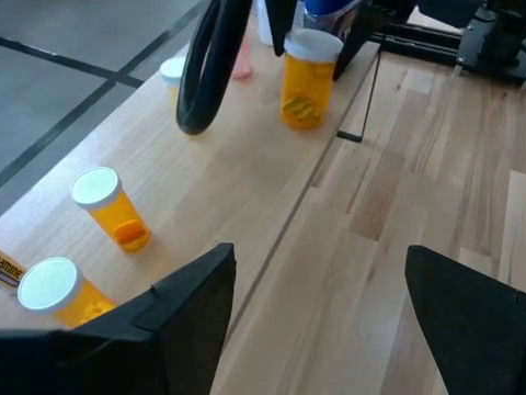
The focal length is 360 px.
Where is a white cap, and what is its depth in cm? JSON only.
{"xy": [94, 190], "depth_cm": 20.1}
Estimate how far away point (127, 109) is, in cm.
32.9
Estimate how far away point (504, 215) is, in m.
0.431
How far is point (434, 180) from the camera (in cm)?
46.3
